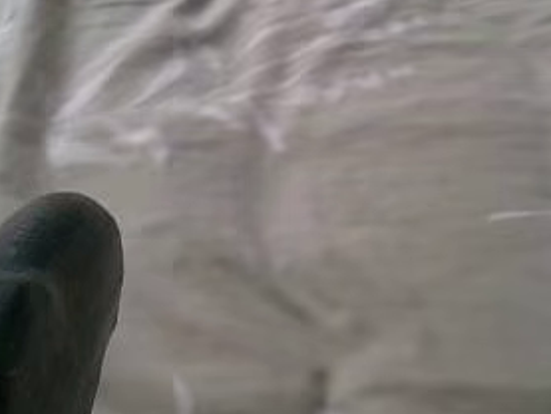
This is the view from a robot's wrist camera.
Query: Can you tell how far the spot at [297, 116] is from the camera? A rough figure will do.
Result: 394 mm
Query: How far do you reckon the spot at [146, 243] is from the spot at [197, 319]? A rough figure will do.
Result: 48 mm
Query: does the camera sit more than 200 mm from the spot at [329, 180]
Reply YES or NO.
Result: YES
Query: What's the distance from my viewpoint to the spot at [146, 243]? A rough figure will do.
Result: 346 mm
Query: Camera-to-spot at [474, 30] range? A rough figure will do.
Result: 423 mm
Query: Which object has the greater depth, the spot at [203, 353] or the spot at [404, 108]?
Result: The spot at [404, 108]
